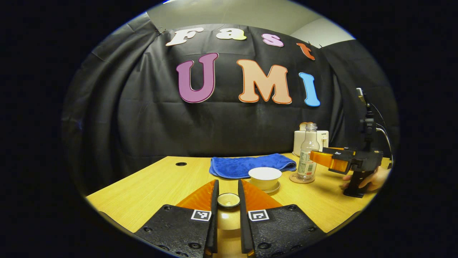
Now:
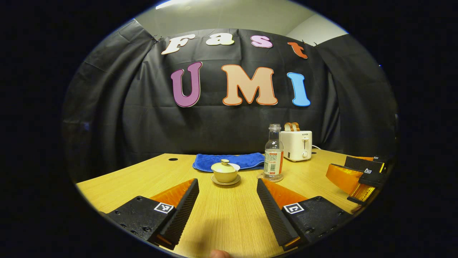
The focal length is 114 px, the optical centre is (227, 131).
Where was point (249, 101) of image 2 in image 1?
[266, 98]
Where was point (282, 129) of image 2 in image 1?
[299, 128]
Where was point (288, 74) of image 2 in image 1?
[300, 74]
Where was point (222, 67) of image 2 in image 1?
[238, 61]
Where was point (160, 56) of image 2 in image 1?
[163, 47]
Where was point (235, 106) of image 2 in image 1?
[251, 104]
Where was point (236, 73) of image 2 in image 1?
[252, 69]
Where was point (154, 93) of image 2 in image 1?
[155, 87]
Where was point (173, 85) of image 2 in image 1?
[178, 79]
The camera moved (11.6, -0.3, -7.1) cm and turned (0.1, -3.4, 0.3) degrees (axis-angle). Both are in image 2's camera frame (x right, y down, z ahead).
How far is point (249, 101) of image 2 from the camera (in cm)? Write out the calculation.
In image 1: (266, 98)
Lens distortion: too large to triangulate
Depth by eye ≈ 65.0 cm
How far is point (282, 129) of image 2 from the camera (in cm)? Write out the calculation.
In image 1: (299, 128)
Lens distortion: too large to triangulate
Depth by eye ≈ 66.4 cm
